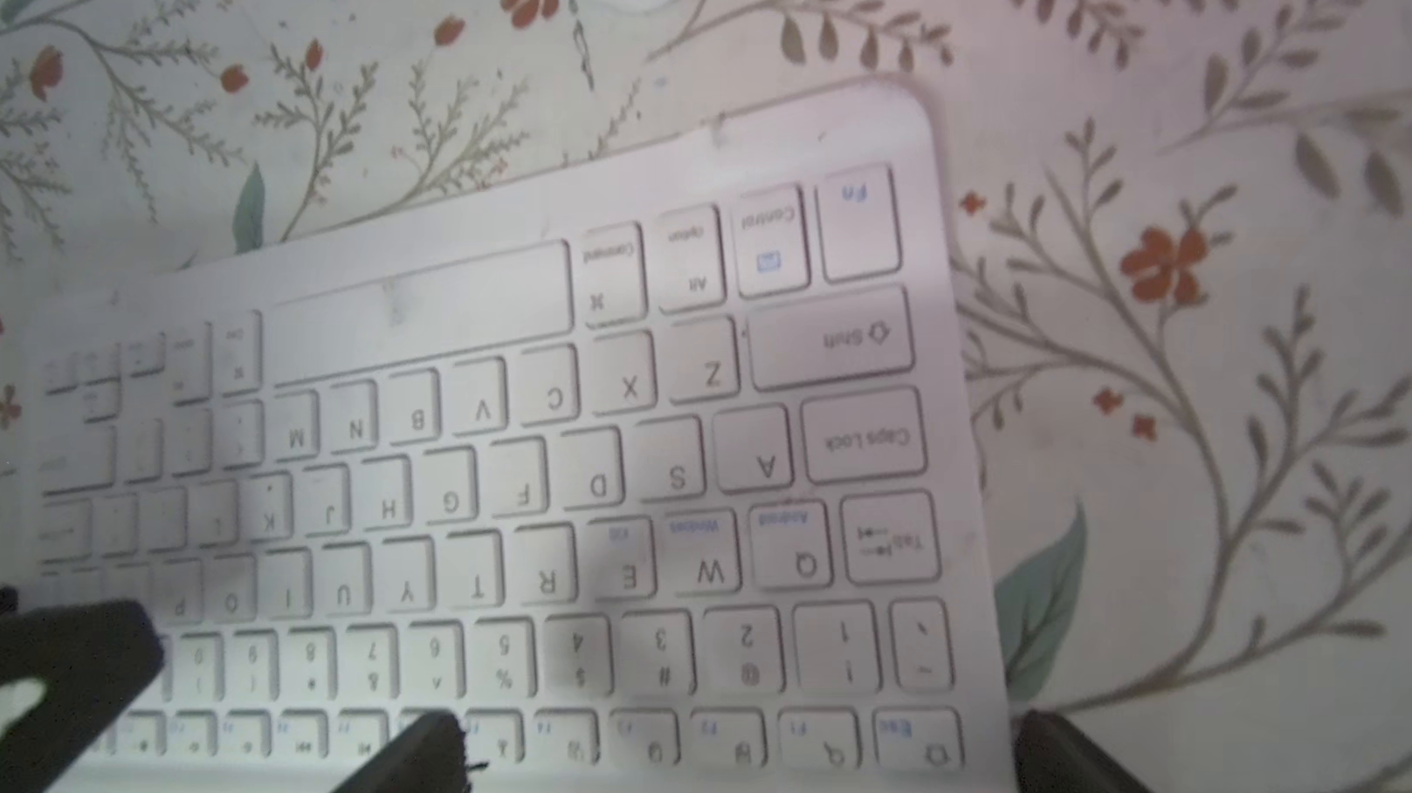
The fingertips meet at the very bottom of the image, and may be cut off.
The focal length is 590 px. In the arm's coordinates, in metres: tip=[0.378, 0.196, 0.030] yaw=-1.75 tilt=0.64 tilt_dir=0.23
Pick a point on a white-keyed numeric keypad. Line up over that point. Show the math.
White-keyed numeric keypad: pixel (501, 449)
Spot straight below the gripper: (768, 717)
Offset right in the picture ≈ -0.060 m
Offset up in the picture ≈ 0.047 m
Picture right, in the arm's axes = (cos(yaw), sin(yaw)) = (cos(-1.75), sin(-1.75)) = (-0.178, -0.984)
Picture up, in the arm's axes = (-sin(yaw), cos(yaw)) = (0.984, -0.178)
Move = offset right × picture right + offset up × picture up = -0.060 × (-0.178, -0.984) + 0.047 × (0.984, -0.178) = (0.057, 0.051) m
Goal = tip + move = (0.378, 0.196) + (0.057, 0.051) = (0.435, 0.247) m
Length of the move = √(0.057² + 0.051²) = 0.076 m
Already lined up (within 0.02 m)? 0.076 ≥ 0.02, so no
